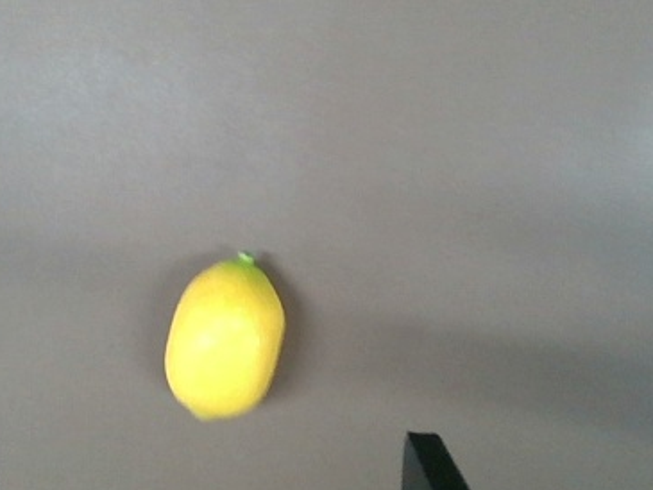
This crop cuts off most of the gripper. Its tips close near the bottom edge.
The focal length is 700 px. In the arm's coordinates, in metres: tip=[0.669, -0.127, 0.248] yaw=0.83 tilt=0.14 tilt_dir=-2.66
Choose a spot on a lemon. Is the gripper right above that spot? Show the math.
Lemon: at (228, 326)
Going straight down, the gripper lands at: (276, 308)
Error right in the picture ~ -0.022 m
Error up in the picture ~ -0.007 m
Picture right, in the arm's axes = (cos(yaw), sin(yaw)) = (cos(0.83), sin(0.83)) = (0.675, 0.738)
Picture up, in the arm's axes = (-sin(yaw), cos(yaw)) = (-0.738, 0.675)
Move = error right * picture right + error up * picture up = -0.022 * (0.675, 0.738) + (-0.007) * (-0.738, 0.675) = (-0.010, -0.021) m
Target = tip + move = (0.669, -0.127) + (-0.010, -0.021) = (0.659, -0.148) m
Length of the move = sqrt((-0.010)**2 + (-0.021)**2) = 0.023 m
Lined up (within 0.02 m)? 0.023 >= 0.02, so no
